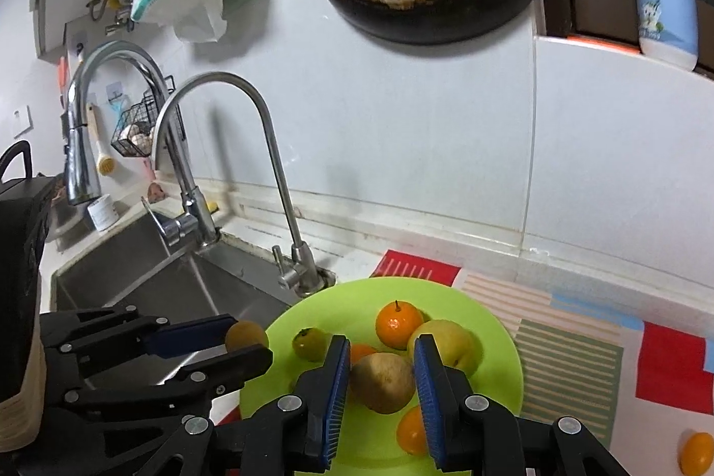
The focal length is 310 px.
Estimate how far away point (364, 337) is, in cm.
27.3
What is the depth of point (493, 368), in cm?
21.9
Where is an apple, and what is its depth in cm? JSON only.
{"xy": [457, 348], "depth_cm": 20.6}
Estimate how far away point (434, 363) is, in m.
0.097
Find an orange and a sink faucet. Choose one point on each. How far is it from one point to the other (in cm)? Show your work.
Orange: at (398, 318), depth ≈ 24.5 cm
Sink faucet: at (302, 277), depth ≈ 34.7 cm
Difference across the image ≈ 10.6 cm
Depth difference = 34.7 - 24.5 = 10.2 cm
Distance = sqrt(difference across the image^2 + depth difference^2) = sqrt(10.6^2 + 10.2^2) = 14.7 cm
